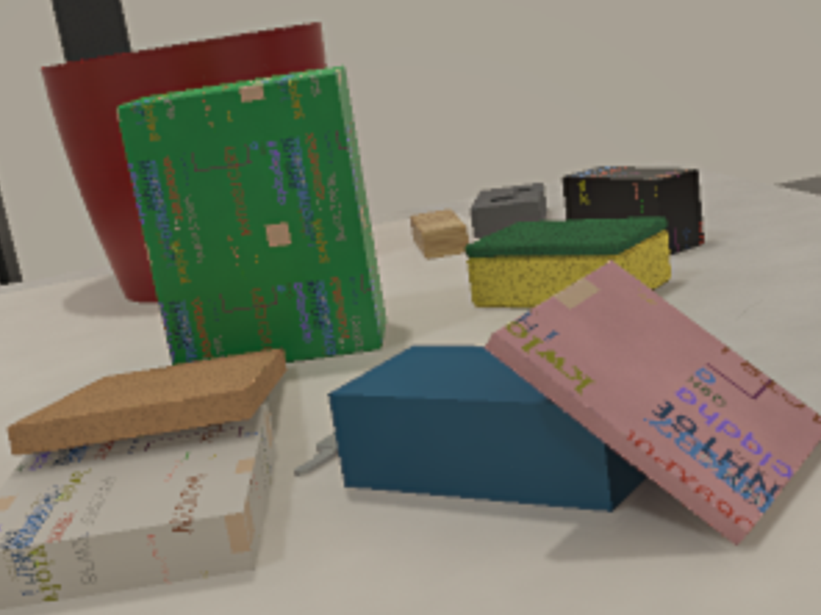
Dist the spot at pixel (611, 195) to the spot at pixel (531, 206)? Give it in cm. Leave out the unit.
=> 11.1
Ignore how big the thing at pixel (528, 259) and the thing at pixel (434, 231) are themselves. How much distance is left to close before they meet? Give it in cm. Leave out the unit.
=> 10.4
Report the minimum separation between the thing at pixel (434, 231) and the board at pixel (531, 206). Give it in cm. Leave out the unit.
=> 0.9
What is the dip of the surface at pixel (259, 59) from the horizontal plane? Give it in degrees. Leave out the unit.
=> 88
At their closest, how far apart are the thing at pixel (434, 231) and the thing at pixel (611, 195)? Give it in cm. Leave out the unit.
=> 6.5
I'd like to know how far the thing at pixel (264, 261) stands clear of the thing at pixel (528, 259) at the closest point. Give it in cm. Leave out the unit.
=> 4.5
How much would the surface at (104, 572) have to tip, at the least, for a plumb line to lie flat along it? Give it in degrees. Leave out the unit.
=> 0
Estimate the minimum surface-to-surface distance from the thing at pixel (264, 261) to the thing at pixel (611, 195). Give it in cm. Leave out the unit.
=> 15.5
